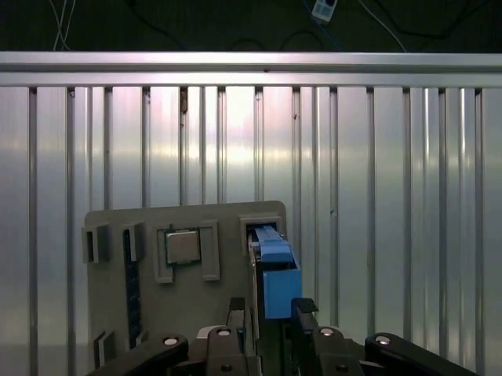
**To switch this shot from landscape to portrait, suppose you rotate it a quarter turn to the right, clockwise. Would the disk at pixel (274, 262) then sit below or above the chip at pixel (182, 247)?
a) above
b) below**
b)

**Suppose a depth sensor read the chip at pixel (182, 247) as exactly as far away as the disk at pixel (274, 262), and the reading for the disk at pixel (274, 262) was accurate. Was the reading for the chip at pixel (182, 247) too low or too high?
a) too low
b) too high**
a)

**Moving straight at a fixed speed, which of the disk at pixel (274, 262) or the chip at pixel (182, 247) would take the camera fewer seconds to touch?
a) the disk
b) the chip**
a)

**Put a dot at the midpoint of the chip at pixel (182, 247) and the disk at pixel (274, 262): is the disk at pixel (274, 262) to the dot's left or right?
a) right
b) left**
a)

